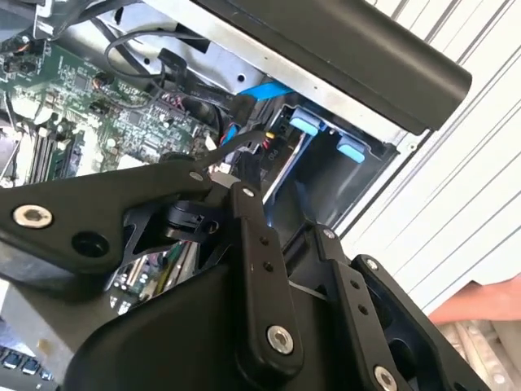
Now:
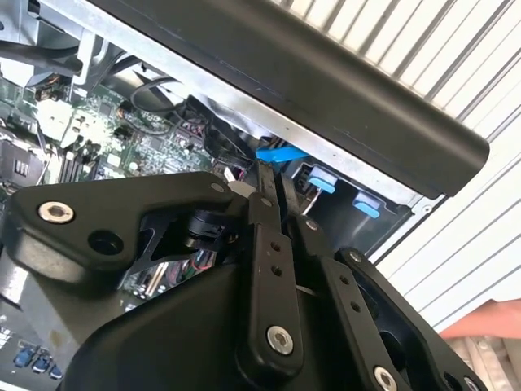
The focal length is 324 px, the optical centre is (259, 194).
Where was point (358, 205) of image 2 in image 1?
[342, 148]
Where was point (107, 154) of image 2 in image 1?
[83, 131]
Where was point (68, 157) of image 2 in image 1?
[41, 134]
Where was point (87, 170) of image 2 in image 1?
[62, 148]
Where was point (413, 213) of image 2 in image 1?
[398, 152]
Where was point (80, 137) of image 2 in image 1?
[54, 114]
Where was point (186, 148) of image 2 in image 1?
[165, 122]
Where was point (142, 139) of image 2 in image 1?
[119, 114]
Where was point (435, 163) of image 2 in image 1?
[419, 93]
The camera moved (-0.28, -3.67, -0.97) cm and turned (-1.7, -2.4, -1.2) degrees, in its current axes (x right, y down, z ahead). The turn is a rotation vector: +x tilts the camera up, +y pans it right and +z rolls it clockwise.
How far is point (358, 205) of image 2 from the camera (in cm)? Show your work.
Match in image 1: (342, 148)
Lens distortion: small
Corrected for the turn = (342, 148) rotated by (1.7, 2.4, 1.2) degrees = (358, 139)
Shift in y = 139 - 205 = -66 px
Pixels from centre = 139 - 194 = -55 px
Depth = (focal length * move down - pixels from centre * move ahead) / shift = (324 * (-3.67) - (-55) * (-0.97)) / (-66) = (-1189.08 - 53.35) / (-66) = -1242.43 / (-66) = 18.8 cm
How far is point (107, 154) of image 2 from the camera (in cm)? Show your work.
Match in image 1: (83, 131)
Lens distortion: small
Corrected for the turn = (83, 131) rotated by (1.7, 2.4, 1.2) degrees = (101, 119)
Shift in y = 119 - 154 = -35 px
Pixels from centre = 119 - 194 = -75 px
Depth = (focal length * move down - pixels from centre * move ahead) / shift = (324 * (-3.67) - (-75) * (-0.97)) / (-35) = (-1189.08 - 72.75) / (-35) = -1261.83 / (-35) = 36.1 cm
